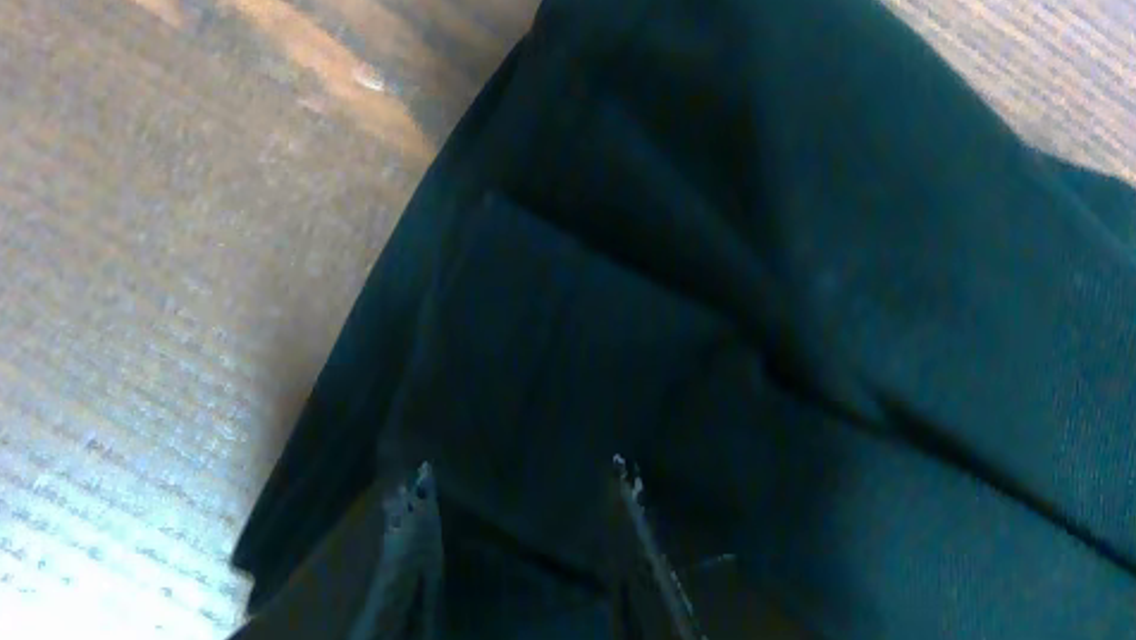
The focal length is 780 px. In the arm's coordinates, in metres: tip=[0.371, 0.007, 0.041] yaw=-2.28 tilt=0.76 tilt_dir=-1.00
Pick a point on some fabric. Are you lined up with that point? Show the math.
Fabric: pixel (748, 275)
Where the gripper would land, going straight down: (450, 475)
Offset right in the picture: about 0.058 m
Offset up in the picture: about 0.038 m
Picture right, in the arm's axes = (cos(yaw), sin(yaw)) = (cos(-2.28), sin(-2.28)) = (-0.651, -0.759)
Picture up, in the arm's axes = (-sin(yaw), cos(yaw)) = (0.759, -0.651)
Move = offset right * picture right + offset up * picture up = 0.058 * (-0.651, -0.759) + 0.038 * (0.759, -0.651) = (-0.009, -0.069) m
Target = tip + move = (0.371, 0.007) + (-0.009, -0.069) = (0.362, -0.062) m
Distance to move = sqrt((-0.009)^2 + (-0.069)^2) = 0.070 m
Lined up (within 0.02 m)? 0.070 >= 0.02, so no
